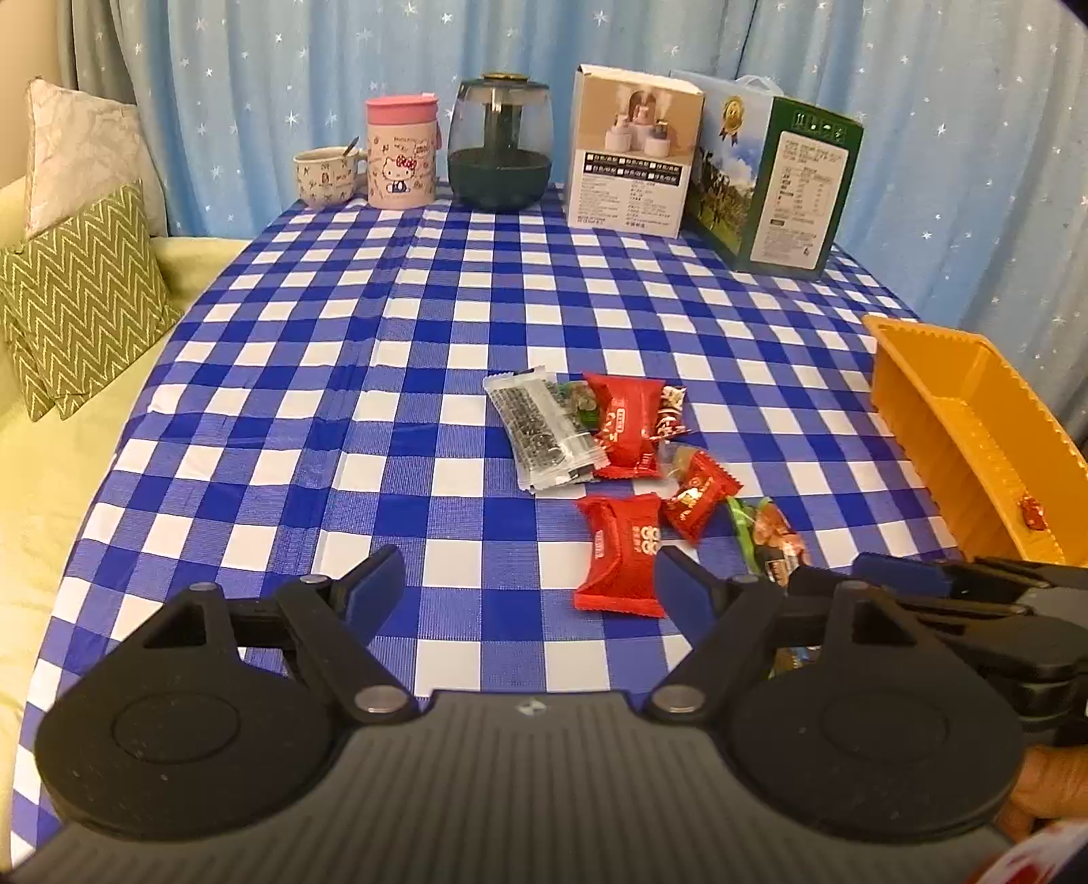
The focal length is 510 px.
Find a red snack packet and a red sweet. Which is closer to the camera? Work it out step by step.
Red snack packet: at (625, 529), depth ≈ 23.3 cm
Red sweet: at (708, 483), depth ≈ 26.8 cm
Compare the depths: 23.3 < 26.8
Closer to the camera: red snack packet
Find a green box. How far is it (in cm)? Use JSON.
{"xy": [772, 170], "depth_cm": 42.5}
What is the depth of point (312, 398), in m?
0.316
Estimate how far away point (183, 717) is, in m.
0.047
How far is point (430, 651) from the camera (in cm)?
20.8
